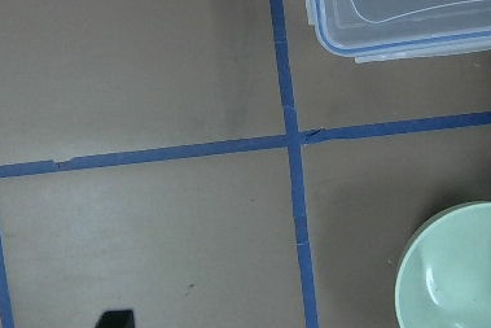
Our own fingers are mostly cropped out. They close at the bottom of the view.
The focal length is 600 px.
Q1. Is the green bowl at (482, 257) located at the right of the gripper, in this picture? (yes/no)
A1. yes

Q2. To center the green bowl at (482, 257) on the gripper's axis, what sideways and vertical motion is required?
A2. 0.155 meters right, then 0.099 meters down

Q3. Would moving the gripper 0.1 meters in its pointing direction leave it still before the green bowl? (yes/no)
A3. yes

